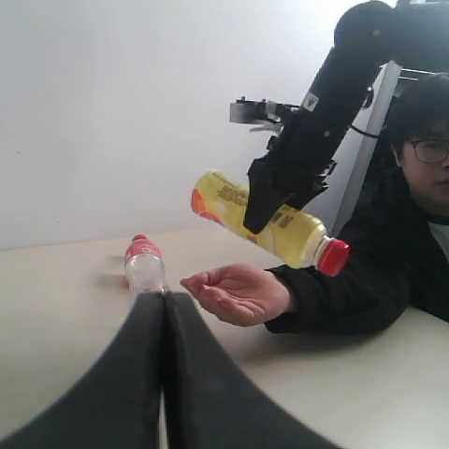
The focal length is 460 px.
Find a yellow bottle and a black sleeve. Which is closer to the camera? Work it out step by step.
Yellow bottle: pixel (294, 234), depth: about 43.6 cm
Black sleeve: pixel (365, 298), depth: about 61.7 cm
Depths: 43.6 < 61.7
Closer: yellow bottle
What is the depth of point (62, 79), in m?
0.751
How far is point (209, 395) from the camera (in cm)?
7.2
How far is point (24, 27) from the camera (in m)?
0.689
